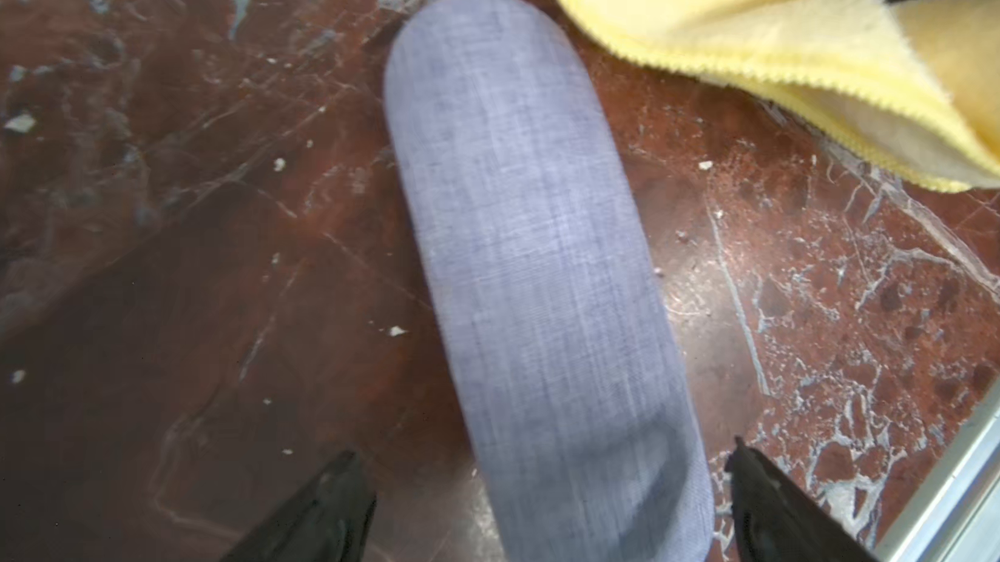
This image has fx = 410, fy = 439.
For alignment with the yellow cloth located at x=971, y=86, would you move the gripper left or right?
Right.
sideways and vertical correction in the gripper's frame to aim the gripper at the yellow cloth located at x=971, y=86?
99 mm to the right / 75 mm up.
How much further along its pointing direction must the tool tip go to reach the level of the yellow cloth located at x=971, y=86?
About 38 mm.
